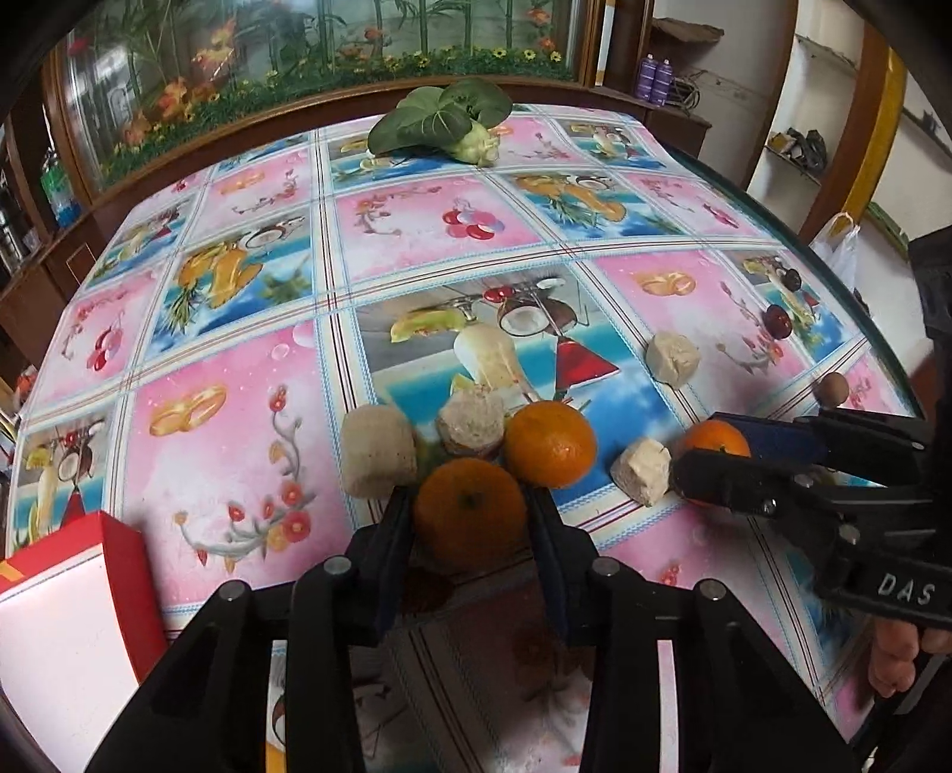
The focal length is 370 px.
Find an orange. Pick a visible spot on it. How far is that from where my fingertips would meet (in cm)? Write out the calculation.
Where the fingertips would meet: at (471, 497), depth ≈ 13.1 cm
Orange: at (550, 446), depth ≈ 11.3 cm
Ahead = object depth − fingertip depth = 11.3 − 13.1 = -1.8 cm
Right of the fingertips ≈ 2.5 cm
Down from the fingertips ≈ -2.1 cm
Total distance = √(ahead² + right² + down²) = √((-1.8)² + 2.5² + (-2.1)²) = 3.7 cm
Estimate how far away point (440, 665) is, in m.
0.095
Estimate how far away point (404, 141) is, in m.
0.279
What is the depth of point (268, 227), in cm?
23.0
